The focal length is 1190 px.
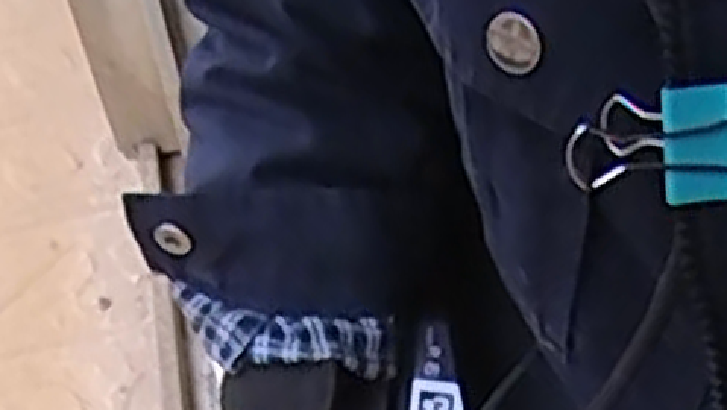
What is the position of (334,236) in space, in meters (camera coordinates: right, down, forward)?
(-0.010, 0.011, 0.426)

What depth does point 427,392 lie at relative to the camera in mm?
436

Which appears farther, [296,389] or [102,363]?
[102,363]

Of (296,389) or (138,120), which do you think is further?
(138,120)

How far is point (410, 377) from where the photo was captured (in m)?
0.438

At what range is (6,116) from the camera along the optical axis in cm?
81.9

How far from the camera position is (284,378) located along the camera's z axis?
1.363 feet

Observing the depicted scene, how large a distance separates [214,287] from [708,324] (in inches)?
8.27

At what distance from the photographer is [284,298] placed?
0.419 m

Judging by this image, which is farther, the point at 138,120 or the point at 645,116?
the point at 138,120

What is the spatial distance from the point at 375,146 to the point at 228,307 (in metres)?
0.081

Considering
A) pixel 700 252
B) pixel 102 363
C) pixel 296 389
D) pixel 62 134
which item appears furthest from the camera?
pixel 62 134

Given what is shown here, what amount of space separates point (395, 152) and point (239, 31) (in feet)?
0.241

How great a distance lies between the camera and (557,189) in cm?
31.7

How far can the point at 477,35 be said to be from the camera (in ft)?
0.951

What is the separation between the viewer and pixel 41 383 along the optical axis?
26.24 inches

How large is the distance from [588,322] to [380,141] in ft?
0.401

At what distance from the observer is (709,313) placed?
0.849 feet

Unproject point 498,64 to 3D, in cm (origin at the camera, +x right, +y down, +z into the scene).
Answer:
(3.3, -3.4, 28.9)

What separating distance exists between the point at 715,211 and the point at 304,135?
0.668 ft

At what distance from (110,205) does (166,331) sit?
149mm

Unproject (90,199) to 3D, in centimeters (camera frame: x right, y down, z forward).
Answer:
(-17.7, -0.3, 76.6)

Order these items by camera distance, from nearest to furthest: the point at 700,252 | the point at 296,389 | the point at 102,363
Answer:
the point at 700,252
the point at 296,389
the point at 102,363
